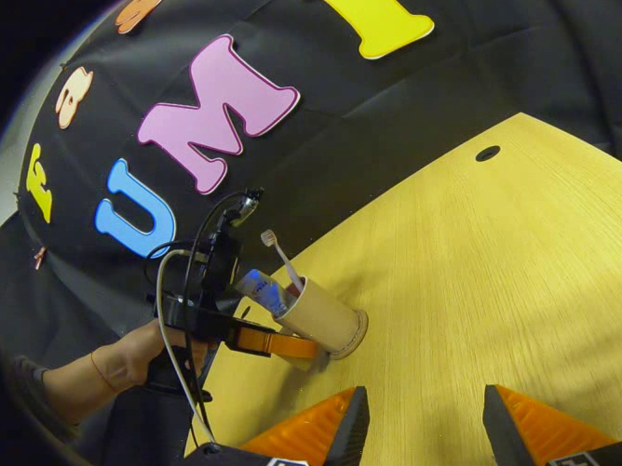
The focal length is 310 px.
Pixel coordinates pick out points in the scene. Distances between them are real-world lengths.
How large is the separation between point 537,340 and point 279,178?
65.1 cm

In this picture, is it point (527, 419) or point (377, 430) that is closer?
point (527, 419)

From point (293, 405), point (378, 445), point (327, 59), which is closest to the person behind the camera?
point (378, 445)

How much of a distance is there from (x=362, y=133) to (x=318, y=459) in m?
0.644

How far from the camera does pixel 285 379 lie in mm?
438

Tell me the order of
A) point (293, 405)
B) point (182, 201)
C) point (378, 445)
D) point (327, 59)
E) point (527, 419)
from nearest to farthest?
1. point (527, 419)
2. point (378, 445)
3. point (293, 405)
4. point (327, 59)
5. point (182, 201)

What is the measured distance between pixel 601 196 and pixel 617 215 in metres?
0.041

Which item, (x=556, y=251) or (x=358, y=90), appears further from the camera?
(x=358, y=90)

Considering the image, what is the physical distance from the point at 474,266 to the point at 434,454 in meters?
0.228

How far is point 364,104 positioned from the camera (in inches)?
22.57

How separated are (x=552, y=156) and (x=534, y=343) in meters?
0.313

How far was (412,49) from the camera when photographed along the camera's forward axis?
473 millimetres

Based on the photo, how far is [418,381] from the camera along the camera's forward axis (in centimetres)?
23.5

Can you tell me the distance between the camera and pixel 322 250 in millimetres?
734

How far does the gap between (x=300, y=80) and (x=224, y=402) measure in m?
0.823

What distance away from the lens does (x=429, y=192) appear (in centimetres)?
52.4

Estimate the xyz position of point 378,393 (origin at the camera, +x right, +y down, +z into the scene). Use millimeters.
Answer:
(59, 190, 263)

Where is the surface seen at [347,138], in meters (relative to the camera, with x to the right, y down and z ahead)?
(0.069, -0.238, 0.629)

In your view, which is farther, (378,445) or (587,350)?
(378,445)

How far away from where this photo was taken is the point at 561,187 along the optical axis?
0.254 metres

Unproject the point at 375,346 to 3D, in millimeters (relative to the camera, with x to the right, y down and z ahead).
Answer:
(71, 153, 325)

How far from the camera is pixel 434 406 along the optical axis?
0.658 feet

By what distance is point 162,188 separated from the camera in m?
0.754
